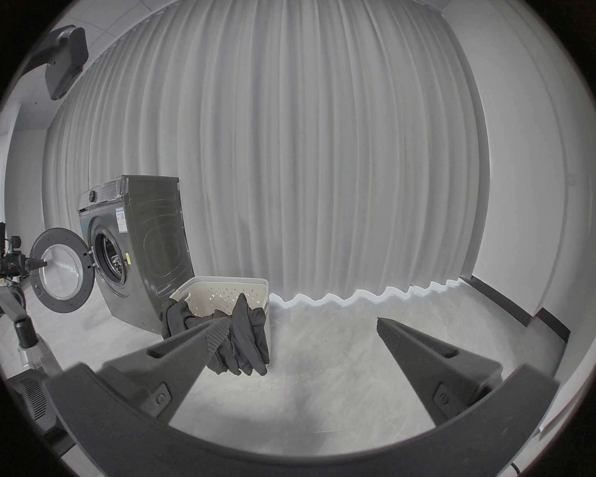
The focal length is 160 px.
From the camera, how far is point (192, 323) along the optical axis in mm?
429

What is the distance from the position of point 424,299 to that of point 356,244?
0.74 meters

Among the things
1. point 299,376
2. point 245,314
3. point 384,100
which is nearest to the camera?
point 245,314

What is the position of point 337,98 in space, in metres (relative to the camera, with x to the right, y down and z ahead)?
(0.208, -0.749, 0.680)

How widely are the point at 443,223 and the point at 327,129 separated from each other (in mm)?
950

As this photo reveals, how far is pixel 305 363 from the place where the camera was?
61.7cm

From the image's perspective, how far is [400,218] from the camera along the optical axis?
864mm

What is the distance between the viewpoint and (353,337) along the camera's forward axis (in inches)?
29.42

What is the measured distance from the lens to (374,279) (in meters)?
0.99

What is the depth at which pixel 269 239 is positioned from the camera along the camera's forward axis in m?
0.94

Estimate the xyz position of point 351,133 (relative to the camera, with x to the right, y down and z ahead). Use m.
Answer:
(0.280, -0.557, 0.739)

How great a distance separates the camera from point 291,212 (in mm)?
870

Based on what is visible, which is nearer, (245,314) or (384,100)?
(245,314)

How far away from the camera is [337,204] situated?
33.77 inches

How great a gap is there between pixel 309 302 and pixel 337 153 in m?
0.94

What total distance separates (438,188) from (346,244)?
2.329ft

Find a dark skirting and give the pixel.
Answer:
(514,307)
